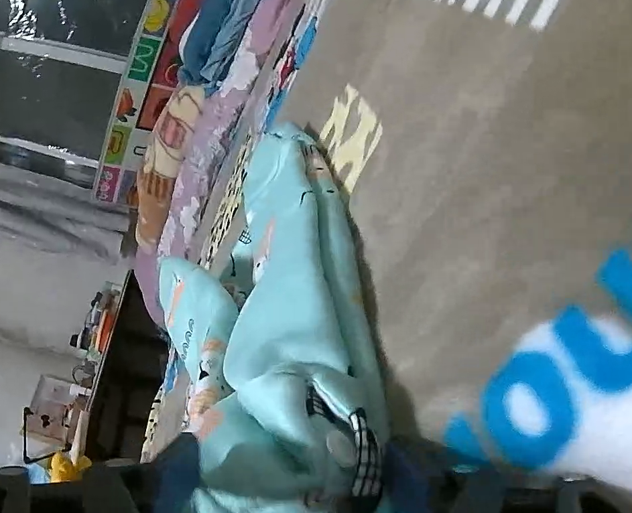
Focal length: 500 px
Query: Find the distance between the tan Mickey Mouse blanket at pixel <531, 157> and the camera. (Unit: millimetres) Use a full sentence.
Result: The tan Mickey Mouse blanket at pixel <531, 157> lies at roughly 139mm from the camera.
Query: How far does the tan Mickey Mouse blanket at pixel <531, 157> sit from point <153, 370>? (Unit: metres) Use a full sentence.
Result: From point <153, 370> to the tan Mickey Mouse blanket at pixel <531, 157> it is 2.459m.
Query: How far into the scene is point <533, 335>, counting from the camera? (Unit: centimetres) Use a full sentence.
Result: The range from the camera to point <533, 335> is 11.7cm.
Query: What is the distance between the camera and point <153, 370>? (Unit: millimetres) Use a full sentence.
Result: The range from the camera to point <153, 370> is 2358mm.
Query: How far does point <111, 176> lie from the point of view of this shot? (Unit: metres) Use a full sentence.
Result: Point <111, 176> has a depth from the camera of 1.831m.
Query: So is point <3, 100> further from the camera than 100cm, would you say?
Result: yep
